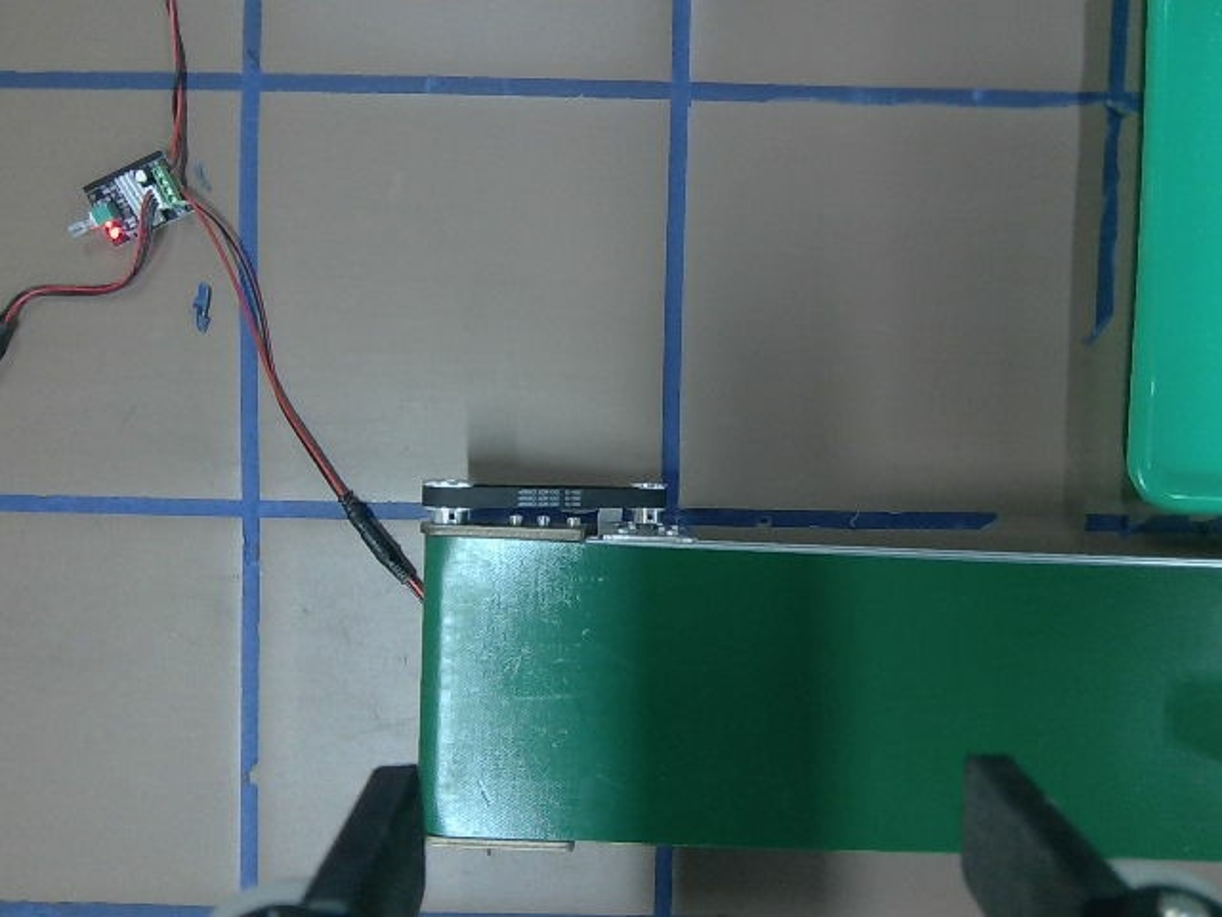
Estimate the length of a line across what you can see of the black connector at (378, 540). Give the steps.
Real span ≈ 6.3 cm
Opposite edges: (345, 495), (412, 584)
Span in the image = sqrt((412 - 345)^2 + (584 - 495)^2) = 111 px
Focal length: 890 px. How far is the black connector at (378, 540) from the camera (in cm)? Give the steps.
Distance = focal length * real span / span in the image = 890 * 6.3 / 111 = 50.5 cm
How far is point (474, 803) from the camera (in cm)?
43.6
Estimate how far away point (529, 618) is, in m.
0.433
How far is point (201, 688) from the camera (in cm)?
50.9
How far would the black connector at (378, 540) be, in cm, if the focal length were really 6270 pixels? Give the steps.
Distance = focal length * real span / span in the image = 6270 * 6.3 / 111 = 355.9 cm
